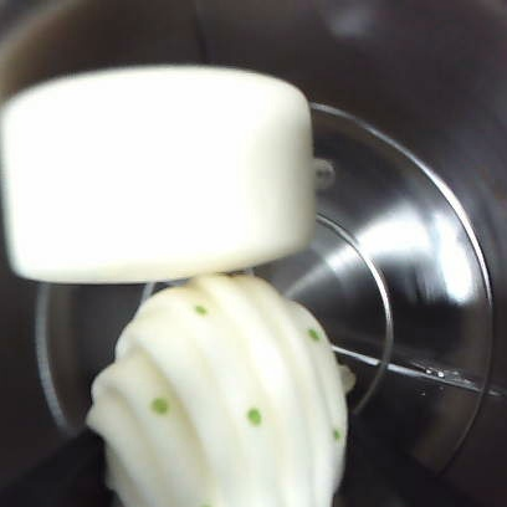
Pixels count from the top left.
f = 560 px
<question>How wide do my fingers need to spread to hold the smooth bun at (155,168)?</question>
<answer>3.6 cm</answer>
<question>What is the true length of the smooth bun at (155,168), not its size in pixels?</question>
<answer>6.0 cm</answer>
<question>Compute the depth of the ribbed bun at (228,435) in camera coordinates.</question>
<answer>9.3 cm</answer>
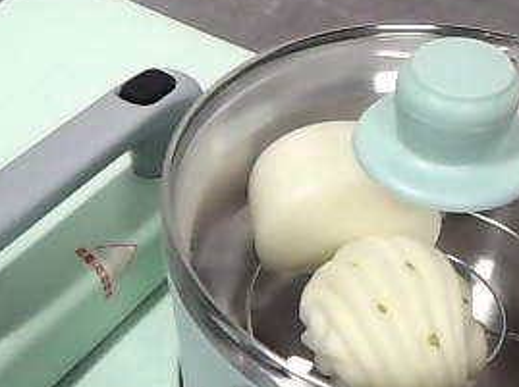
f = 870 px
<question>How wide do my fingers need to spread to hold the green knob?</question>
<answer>4.0 cm</answer>
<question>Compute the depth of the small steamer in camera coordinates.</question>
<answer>24.8 cm</answer>
